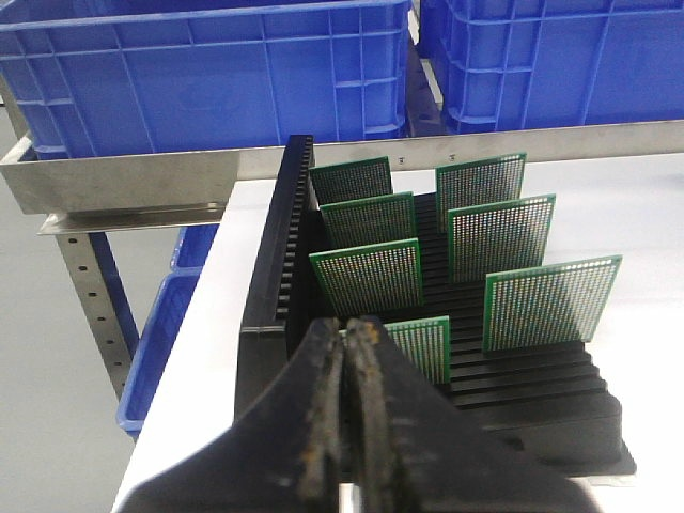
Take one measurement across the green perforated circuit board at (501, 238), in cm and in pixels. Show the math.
True span ≈ 6.3 cm
Edges: (448, 247), (547, 232)
Apparent span = √((547 - 448)² + (247 - 232)²) = 100 px
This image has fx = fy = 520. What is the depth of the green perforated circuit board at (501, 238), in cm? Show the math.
Depth = focal length · true span / apparent span = 520 · 6.3 / 100 = 32.8 cm
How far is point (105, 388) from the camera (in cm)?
132.1
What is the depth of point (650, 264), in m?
0.410
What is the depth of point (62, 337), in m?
1.502
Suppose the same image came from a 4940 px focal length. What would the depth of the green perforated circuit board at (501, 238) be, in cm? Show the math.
Depth = focal length · true span / apparent span = 4940 · 6.3 / 100 = 311.2 cm
